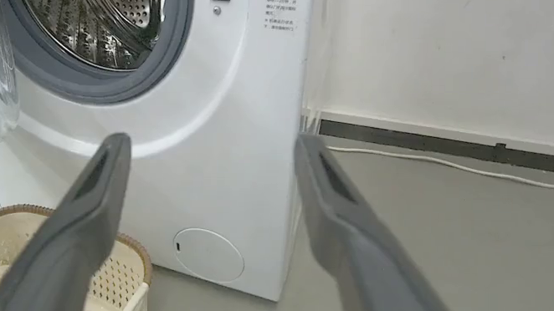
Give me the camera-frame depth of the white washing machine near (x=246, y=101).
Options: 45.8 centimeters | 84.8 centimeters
45.8 centimeters
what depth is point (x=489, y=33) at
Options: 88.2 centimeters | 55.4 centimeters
88.2 centimeters
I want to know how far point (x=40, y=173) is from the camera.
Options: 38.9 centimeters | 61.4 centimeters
61.4 centimeters
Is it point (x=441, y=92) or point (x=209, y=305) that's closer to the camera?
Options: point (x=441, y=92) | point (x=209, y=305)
point (x=209, y=305)
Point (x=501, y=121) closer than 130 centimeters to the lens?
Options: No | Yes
Yes
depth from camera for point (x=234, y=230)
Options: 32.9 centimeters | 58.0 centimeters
58.0 centimeters
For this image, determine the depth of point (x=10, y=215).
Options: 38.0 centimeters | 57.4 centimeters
57.4 centimeters
